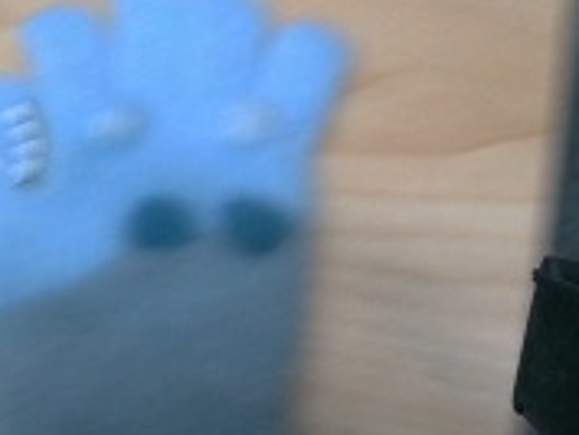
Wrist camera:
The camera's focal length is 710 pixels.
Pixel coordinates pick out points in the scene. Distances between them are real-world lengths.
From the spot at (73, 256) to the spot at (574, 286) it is 9 cm.
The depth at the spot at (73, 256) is 13 cm.
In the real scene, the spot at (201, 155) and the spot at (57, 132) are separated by 3 cm, point to point.
